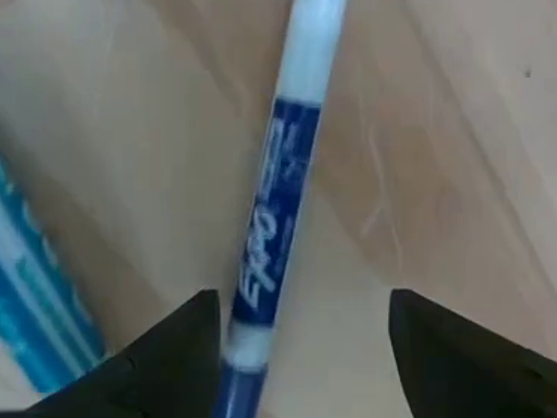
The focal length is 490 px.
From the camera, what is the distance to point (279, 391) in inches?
4.82

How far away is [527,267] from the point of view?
0.396 ft

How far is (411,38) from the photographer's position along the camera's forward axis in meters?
0.10

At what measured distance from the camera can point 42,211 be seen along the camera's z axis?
0.10m

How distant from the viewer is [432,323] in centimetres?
8.6

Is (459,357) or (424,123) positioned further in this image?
(424,123)

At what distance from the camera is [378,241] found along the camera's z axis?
0.370ft

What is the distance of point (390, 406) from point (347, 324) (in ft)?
0.10

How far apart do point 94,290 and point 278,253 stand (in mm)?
43

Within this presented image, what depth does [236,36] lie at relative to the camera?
0.10m

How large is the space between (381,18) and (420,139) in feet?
0.09

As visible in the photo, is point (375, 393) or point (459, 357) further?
point (375, 393)

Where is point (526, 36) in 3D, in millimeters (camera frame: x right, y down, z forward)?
(51, -36, 103)

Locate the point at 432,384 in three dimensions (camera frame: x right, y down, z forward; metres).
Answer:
(0.027, 0.031, 0.085)

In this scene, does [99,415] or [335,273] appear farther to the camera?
[335,273]

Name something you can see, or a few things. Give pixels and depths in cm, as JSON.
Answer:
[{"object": "thin blue-printed marker", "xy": [279, 235], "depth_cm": 10.2}]

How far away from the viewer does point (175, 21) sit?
93 millimetres

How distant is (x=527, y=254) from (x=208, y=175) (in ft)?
0.26
